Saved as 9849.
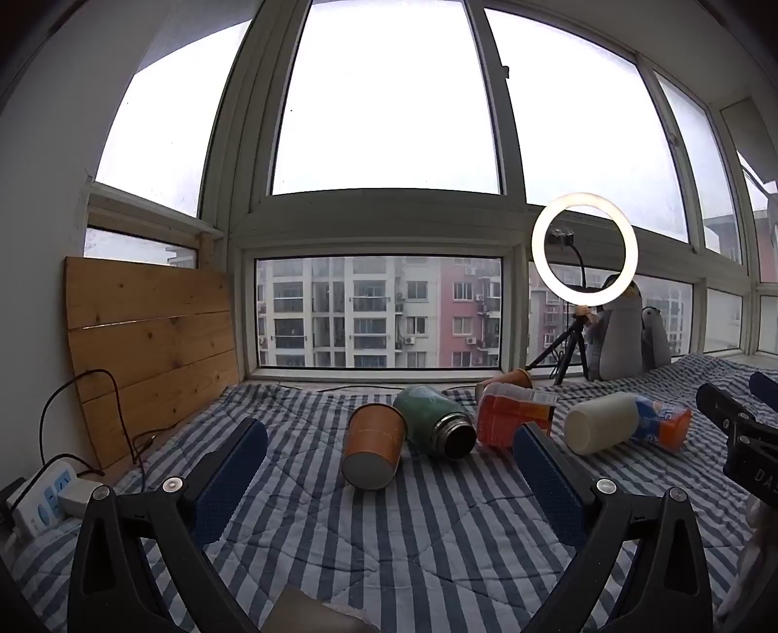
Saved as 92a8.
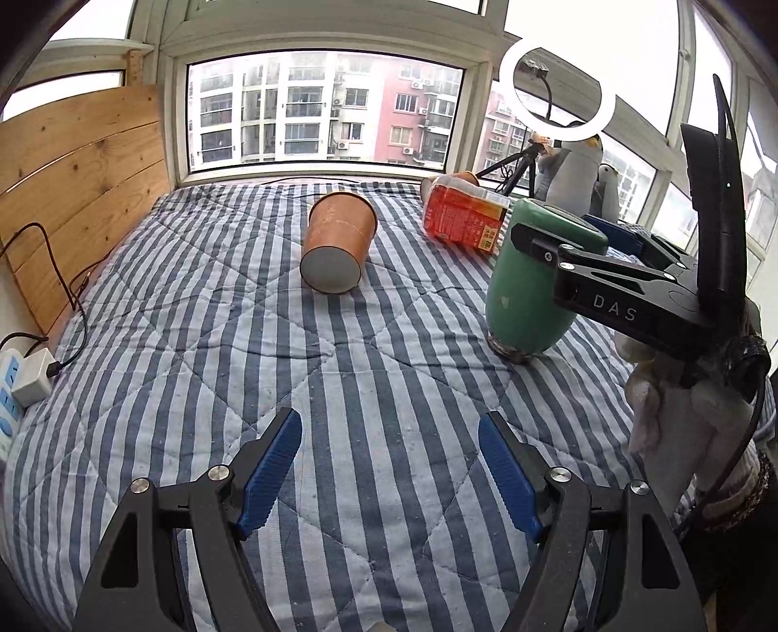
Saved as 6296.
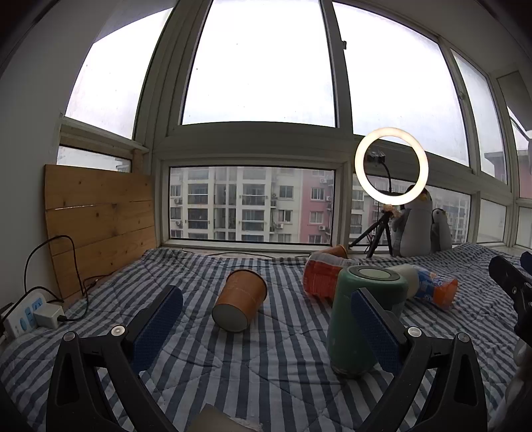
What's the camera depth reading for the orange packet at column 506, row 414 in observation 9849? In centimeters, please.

33.4 cm

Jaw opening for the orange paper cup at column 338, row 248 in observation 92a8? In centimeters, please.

5.8 cm

